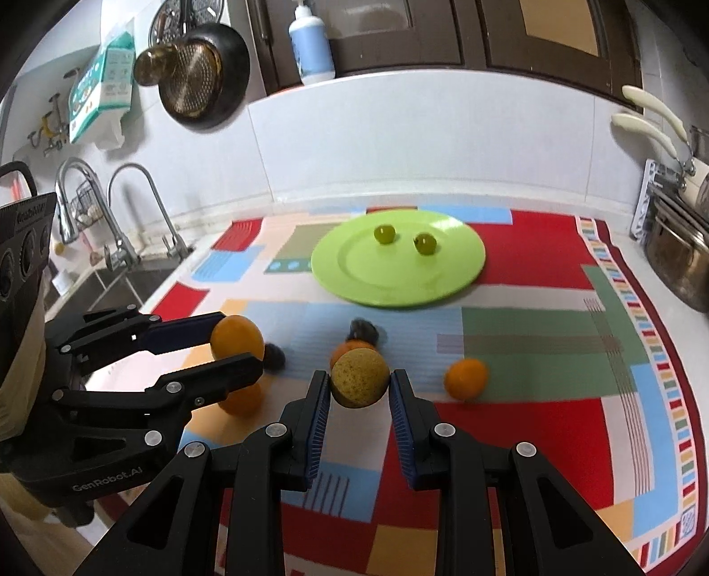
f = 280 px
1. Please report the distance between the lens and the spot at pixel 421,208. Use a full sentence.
The depth of the spot at pixel 421,208 is 423 millimeters.
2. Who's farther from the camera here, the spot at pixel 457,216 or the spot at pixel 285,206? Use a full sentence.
Between the spot at pixel 457,216 and the spot at pixel 285,206, the more distant from the lens is the spot at pixel 285,206.
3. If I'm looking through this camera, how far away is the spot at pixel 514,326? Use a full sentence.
The camera is separated from the spot at pixel 514,326 by 232 millimeters.
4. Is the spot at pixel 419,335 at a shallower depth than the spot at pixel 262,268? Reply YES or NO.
YES
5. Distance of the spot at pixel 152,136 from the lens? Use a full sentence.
The distance from the camera to the spot at pixel 152,136 is 436 millimeters.
